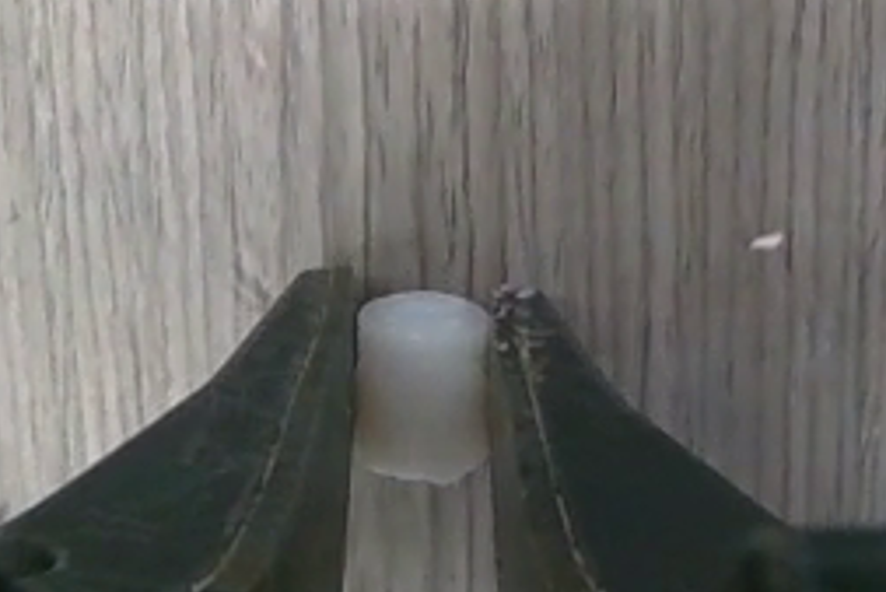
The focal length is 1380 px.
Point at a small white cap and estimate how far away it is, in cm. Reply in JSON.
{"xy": [421, 380], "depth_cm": 14.3}
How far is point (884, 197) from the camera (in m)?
0.15
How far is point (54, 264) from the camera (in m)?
0.15
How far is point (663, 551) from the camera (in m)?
0.08
